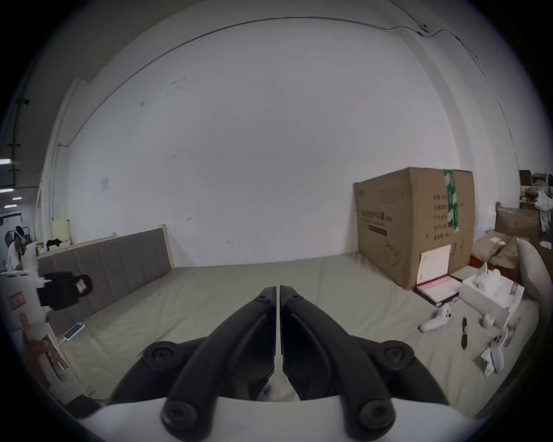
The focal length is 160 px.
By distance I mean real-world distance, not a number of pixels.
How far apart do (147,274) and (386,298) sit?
1387mm

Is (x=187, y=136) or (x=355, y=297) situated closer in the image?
(x=355, y=297)

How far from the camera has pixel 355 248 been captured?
1101mm

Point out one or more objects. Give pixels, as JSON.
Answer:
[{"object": "black pen", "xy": [464, 331]}, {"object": "white controller", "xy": [435, 321]}, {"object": "open white carton", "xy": [491, 295]}]

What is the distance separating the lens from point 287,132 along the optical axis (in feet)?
3.456

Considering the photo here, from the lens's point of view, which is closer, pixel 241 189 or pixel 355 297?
pixel 355 297

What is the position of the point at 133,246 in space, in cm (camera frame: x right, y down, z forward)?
(-94.8, 16.6, 80.3)

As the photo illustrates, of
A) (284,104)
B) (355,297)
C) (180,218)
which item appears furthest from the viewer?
(180,218)

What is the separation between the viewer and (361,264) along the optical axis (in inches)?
34.12

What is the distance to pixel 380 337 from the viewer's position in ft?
1.054

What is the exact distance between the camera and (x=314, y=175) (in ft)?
3.523

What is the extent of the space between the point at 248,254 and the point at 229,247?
0.492ft

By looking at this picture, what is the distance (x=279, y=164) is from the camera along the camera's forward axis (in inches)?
42.65

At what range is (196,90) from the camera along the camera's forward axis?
1061 mm

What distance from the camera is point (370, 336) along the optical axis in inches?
13.25

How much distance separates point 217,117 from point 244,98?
0.264 meters

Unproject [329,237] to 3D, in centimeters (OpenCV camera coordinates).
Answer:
(37.6, 11.3, 110.7)

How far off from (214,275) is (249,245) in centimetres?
32.2
